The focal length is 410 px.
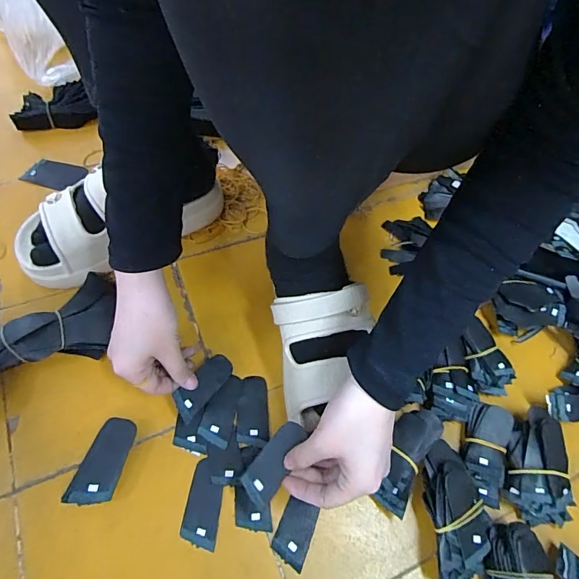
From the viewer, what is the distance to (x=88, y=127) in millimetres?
614

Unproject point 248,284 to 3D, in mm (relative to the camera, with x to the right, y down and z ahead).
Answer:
(-52, -6, 507)

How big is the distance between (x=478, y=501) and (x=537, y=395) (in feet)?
0.484

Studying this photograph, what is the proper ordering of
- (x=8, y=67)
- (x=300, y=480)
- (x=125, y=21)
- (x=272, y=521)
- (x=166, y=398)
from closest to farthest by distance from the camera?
(x=125, y=21) < (x=300, y=480) < (x=272, y=521) < (x=166, y=398) < (x=8, y=67)

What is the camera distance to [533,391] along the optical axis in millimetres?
456

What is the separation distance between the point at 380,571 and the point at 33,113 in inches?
28.38

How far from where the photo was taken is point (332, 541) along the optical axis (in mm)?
373

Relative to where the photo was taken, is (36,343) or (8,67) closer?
(36,343)

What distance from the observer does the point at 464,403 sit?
419 mm

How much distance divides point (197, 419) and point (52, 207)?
11.30 inches

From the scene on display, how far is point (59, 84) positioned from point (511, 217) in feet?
2.259

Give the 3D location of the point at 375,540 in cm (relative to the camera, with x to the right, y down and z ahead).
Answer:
(8.0, 23.3, 37.7)

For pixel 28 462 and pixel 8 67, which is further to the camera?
pixel 8 67

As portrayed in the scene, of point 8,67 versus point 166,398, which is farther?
point 8,67

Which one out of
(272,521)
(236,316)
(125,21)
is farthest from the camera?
(236,316)

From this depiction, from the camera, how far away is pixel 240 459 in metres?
0.401

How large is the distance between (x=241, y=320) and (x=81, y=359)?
17.6 cm

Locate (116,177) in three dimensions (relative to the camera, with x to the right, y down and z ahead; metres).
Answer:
(-0.142, -0.092, 0.332)

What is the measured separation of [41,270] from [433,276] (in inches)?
16.02

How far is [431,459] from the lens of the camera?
1.289 ft

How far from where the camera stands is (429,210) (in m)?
0.573

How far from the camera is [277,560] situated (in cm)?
36.1

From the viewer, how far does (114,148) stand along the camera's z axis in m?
0.327
